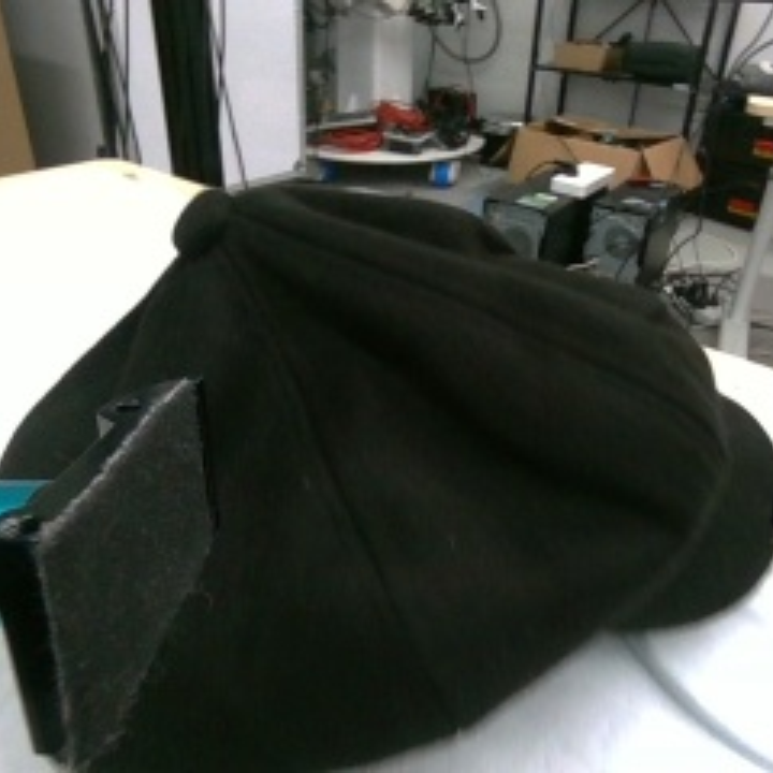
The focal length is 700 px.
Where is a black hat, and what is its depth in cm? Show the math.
Pixel: (494, 475)
Opposite edges: (315, 187), (455, 730)
Size in the image = √((455 - 315)² + (730 - 187)²) = 561 px
Physical size ≈ 13.7 cm
Depth = focal length · physical size / size in the image = 700 · 13.7 / 561 = 17.1 cm
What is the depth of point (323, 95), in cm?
303.0
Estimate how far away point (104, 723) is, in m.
0.069
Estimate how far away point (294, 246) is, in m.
0.176
